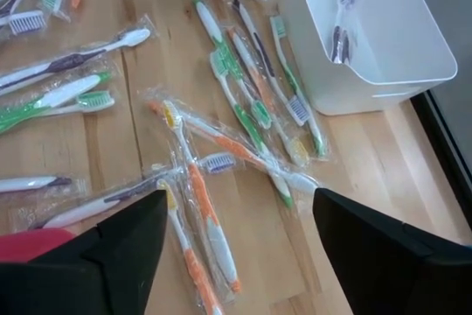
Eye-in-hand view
Input: What's the distance between the gripper's fingertips and the white bin @ (403,61) (cm)?
Output: 34.0 cm
Input: What's the distance between the gripper's fingertips and the toothbrush @ (10,82) (cm)?
Output: 25.6 cm
